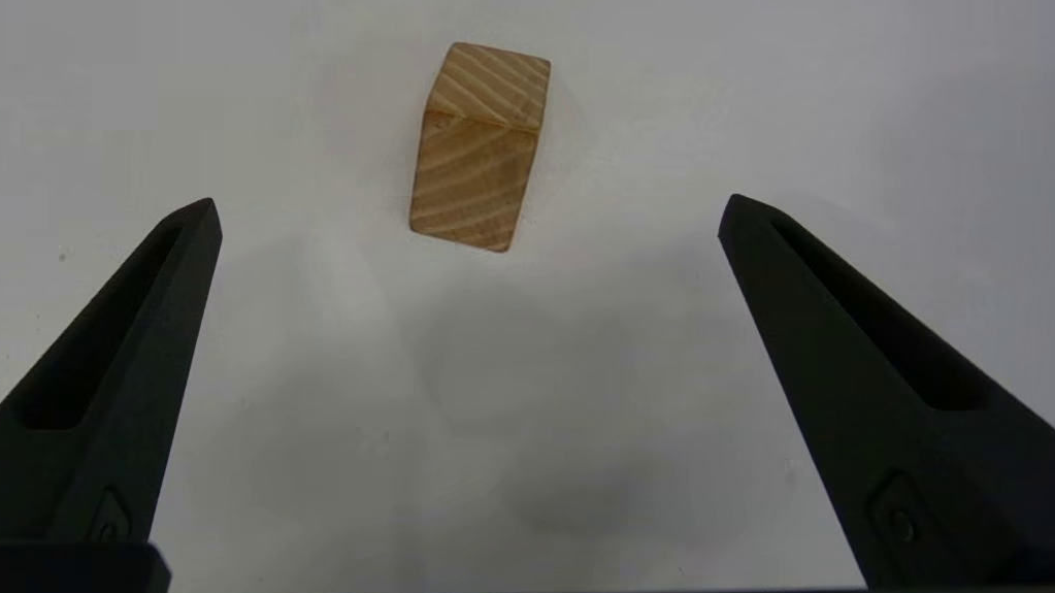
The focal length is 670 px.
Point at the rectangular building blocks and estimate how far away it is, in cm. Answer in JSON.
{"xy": [481, 145], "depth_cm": 14.0}
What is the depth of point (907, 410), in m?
0.07
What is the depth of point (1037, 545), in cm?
6.0
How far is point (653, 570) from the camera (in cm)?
15.3
